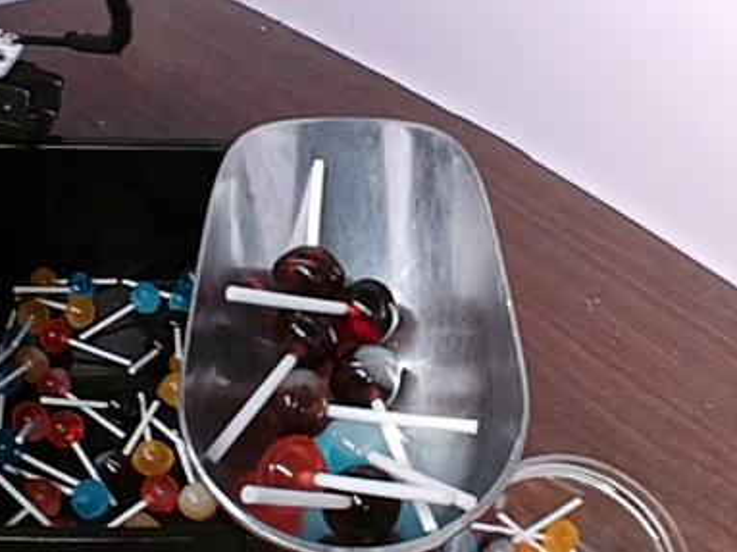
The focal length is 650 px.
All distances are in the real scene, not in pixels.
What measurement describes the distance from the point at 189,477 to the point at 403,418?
145 mm

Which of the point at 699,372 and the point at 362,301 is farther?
the point at 699,372

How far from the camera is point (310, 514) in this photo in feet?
0.332

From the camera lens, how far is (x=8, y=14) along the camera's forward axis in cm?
56.9

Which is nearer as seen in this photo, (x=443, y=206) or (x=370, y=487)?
(x=370, y=487)

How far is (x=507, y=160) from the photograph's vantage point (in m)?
0.574

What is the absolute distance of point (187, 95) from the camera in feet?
1.722

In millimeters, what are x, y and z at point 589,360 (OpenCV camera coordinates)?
(141, 55, 401)

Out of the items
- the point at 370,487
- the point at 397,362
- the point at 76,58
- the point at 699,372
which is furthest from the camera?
the point at 76,58

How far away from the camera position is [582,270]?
18.59 inches

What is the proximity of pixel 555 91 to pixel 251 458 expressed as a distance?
1.763 feet

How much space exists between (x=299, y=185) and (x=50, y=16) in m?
0.594

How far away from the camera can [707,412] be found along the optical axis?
390 mm

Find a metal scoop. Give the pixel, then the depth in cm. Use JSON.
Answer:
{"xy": [387, 197], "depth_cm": 14.9}

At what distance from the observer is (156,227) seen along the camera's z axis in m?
0.286

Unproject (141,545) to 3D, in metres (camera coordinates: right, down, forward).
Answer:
(-0.065, 0.079, 0.170)

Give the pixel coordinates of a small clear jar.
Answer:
(643,499)

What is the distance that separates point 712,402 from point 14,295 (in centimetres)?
42.3

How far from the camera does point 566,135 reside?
57.7cm
